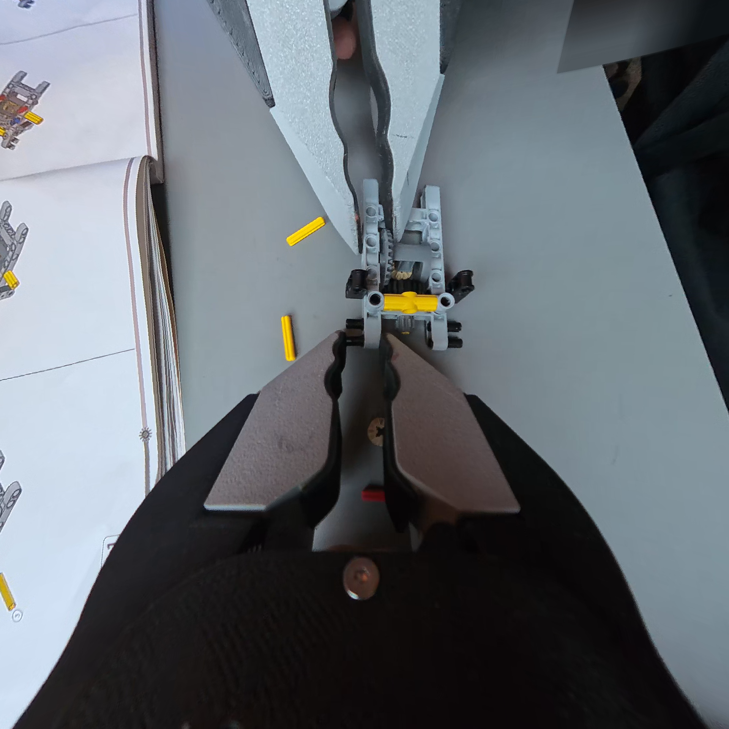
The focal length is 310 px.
Q1. What's the camera's distance to the spot at (202, 107)? No need to be exact.
A1. around 0.20 m

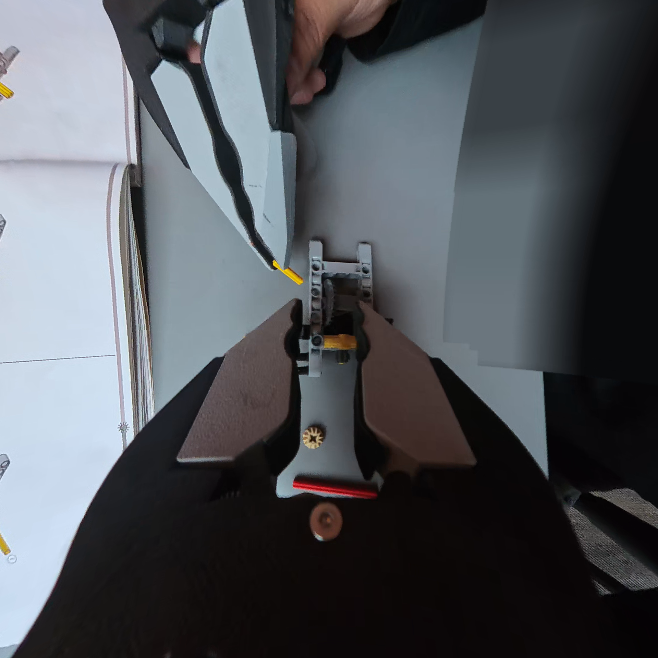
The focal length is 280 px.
Q2. What's the camera's distance to the spot at (373, 140)? No need to be exact.
A2. around 0.20 m

